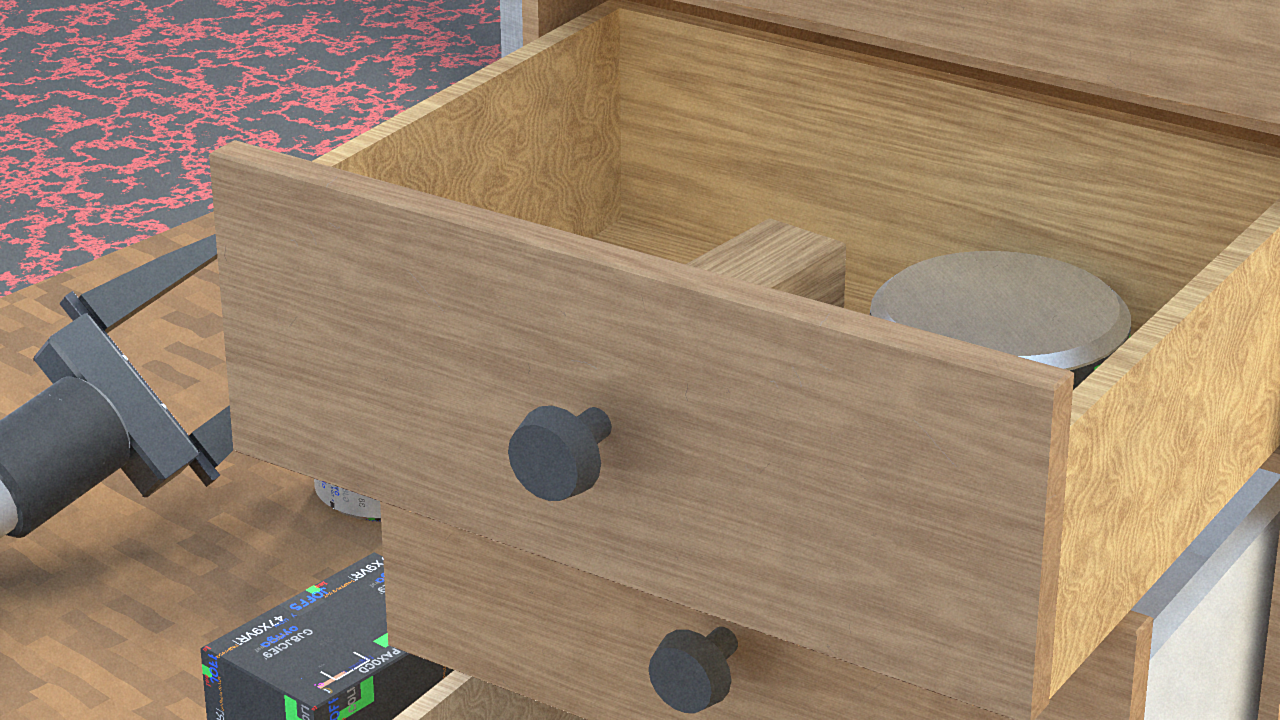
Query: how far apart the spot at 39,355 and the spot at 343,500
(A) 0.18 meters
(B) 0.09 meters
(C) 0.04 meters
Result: A
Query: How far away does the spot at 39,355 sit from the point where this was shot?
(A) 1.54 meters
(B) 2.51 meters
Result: A
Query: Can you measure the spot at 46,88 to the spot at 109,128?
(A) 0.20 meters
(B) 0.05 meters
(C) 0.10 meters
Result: A
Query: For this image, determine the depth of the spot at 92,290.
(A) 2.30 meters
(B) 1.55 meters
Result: B
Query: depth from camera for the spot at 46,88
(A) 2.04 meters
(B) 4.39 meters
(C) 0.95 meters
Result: B
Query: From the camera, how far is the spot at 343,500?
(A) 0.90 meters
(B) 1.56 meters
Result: B
